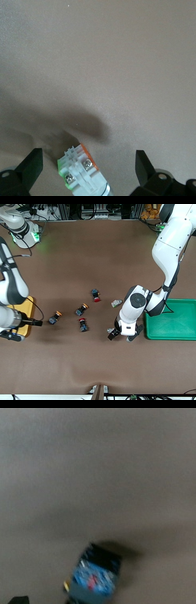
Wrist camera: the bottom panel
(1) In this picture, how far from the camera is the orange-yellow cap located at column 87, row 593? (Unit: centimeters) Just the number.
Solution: 27
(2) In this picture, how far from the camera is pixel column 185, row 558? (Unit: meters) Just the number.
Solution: 0.26
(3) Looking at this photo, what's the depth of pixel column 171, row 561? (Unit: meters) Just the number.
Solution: 0.27
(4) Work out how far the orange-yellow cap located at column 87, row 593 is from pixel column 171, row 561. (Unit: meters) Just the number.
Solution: 0.08
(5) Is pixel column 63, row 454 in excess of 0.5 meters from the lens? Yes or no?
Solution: No.
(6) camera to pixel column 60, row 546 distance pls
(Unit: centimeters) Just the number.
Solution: 29
